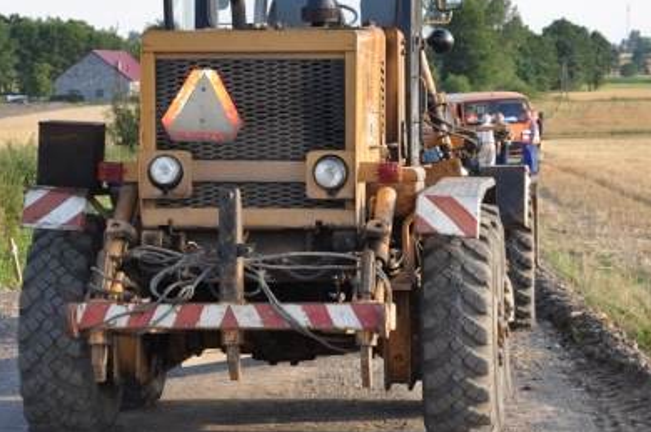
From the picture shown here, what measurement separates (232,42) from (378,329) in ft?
5.91

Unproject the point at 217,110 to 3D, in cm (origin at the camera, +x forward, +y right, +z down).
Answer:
(874, -58, -56)

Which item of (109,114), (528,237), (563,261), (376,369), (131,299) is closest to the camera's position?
(131,299)

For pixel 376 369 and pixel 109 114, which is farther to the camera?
pixel 109 114

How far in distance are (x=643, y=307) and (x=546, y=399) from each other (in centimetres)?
425

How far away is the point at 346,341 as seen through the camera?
885 cm

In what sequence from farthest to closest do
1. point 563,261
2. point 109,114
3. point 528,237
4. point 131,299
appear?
point 109,114 > point 563,261 > point 528,237 > point 131,299

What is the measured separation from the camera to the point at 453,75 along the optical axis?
7247cm

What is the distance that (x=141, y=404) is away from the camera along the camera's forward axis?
10.2 m

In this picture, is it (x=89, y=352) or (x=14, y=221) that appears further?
(x=14, y=221)

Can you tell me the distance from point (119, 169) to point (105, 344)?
1.26 meters

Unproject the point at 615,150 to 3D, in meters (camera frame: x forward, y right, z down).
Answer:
(57.89, 10.25, -2.30)

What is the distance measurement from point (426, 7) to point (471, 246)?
2160mm

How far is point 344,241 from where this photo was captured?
29.0 feet

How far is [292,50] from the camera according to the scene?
8849mm

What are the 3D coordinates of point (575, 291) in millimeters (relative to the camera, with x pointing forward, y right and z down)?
(15971, 2431, 731)

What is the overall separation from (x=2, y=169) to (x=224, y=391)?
1329 cm

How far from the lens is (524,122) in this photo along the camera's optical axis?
3149 cm

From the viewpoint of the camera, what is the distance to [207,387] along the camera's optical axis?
11.2 metres

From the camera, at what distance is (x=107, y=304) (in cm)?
845

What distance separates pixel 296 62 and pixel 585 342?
500 centimetres

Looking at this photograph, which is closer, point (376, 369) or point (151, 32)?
point (151, 32)

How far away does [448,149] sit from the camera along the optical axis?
12067mm
